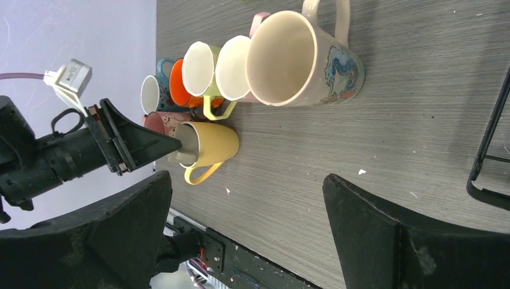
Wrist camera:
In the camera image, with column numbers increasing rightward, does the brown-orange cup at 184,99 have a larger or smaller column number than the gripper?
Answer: Smaller
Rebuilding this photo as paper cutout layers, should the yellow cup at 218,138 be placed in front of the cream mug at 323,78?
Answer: No
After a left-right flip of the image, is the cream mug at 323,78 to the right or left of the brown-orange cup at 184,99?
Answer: Left
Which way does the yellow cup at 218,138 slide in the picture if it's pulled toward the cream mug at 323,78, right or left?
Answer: Right
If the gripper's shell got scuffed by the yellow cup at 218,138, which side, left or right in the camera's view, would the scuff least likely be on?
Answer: Right
